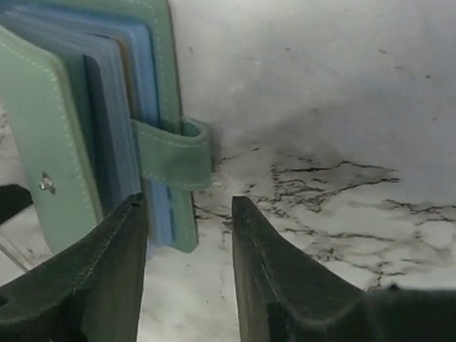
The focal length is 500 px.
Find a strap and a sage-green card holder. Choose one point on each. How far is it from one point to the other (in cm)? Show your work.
Strap: pixel (176, 160), depth ≈ 16.1 cm
Sage-green card holder: pixel (42, 81), depth ≈ 13.4 cm
Gap in the image plane ≈ 4.1 cm
Depth gap = 16.1 - 13.4 = 2.7 cm
Total distance = sqrt(gap in the image plane^2 + depth gap^2) = sqrt(4.1^2 + 2.7^2) = 4.9 cm
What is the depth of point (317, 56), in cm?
13.3
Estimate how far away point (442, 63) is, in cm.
11.7
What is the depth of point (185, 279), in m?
0.22
